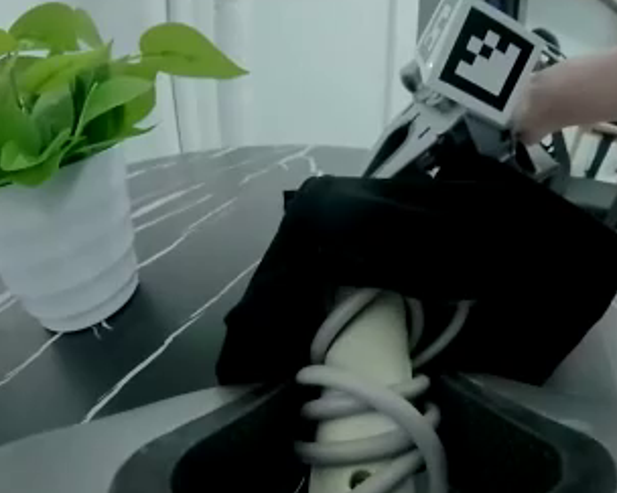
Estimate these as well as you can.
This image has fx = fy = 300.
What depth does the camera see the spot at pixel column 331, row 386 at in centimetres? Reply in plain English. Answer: Roughly 8.9 cm.
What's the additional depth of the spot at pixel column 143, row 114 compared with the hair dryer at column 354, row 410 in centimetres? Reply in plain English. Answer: 8.6 cm behind.
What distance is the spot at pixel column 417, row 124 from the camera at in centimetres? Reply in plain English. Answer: It's about 22.0 cm away.
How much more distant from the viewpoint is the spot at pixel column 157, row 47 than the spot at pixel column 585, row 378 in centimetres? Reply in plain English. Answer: Close to 7.1 cm.
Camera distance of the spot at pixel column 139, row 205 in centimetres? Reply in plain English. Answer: Looks like 34.0 cm.
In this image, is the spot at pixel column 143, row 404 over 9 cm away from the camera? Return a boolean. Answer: True
